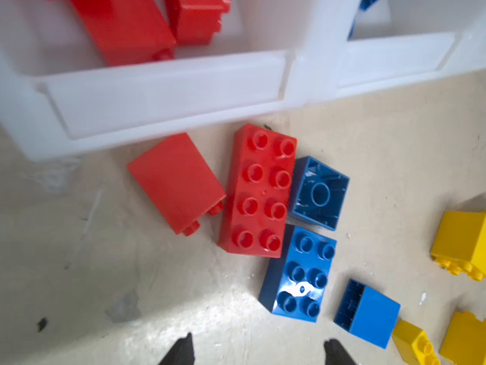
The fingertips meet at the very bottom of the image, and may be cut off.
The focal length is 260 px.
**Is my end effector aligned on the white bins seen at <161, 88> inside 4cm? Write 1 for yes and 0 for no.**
0

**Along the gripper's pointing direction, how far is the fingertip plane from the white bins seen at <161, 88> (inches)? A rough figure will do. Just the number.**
2

